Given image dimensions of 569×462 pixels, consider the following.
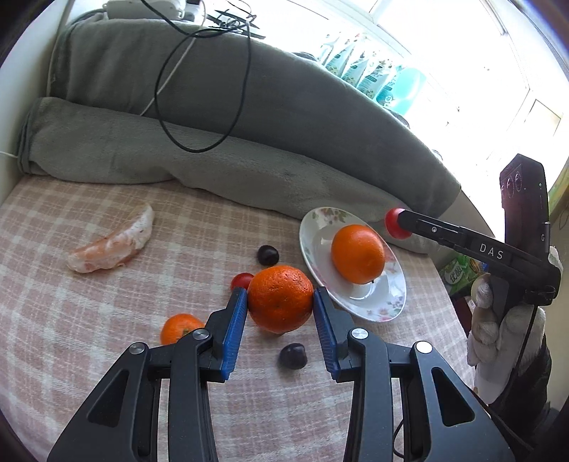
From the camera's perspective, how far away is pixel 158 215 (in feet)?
0.706

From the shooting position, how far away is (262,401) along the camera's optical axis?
14.0 cm

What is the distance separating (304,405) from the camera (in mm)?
148

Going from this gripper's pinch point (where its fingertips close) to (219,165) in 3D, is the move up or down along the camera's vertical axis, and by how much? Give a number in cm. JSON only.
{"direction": "up", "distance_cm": 11.5}

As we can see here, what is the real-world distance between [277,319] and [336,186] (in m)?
0.255

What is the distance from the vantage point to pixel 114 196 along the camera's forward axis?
20.0 centimetres

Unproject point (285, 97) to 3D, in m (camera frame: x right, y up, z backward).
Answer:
(0.007, 0.172, -0.235)

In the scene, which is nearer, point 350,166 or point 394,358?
point 394,358

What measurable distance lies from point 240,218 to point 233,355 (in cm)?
21.0

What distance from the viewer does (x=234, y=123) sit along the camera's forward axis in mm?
205

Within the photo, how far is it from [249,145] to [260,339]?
222 millimetres

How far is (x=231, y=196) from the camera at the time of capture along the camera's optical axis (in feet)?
0.899

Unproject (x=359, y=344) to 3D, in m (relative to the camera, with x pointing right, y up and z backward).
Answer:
(0.029, -0.040, -0.069)

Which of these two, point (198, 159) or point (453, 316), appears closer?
point (198, 159)

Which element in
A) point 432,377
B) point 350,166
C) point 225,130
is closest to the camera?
point 432,377

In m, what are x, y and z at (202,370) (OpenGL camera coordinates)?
(-0.027, -0.047, -0.062)

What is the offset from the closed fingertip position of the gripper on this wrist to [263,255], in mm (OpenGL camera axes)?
(-16, 13, -100)

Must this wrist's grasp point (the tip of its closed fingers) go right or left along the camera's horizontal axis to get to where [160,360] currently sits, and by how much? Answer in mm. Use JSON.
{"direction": "left", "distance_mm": 44}

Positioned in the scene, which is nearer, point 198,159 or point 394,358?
point 394,358

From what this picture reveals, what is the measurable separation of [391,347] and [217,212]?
23.6 centimetres

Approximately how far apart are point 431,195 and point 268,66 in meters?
0.411

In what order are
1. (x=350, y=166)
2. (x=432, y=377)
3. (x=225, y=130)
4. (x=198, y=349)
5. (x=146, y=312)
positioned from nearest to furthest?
(x=432, y=377), (x=198, y=349), (x=146, y=312), (x=225, y=130), (x=350, y=166)

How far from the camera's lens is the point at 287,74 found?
21.1 centimetres

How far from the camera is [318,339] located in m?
0.205

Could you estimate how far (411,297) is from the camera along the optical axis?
32.4cm

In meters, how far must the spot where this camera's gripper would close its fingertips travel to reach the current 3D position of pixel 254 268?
0.104

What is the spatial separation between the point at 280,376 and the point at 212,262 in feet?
0.423
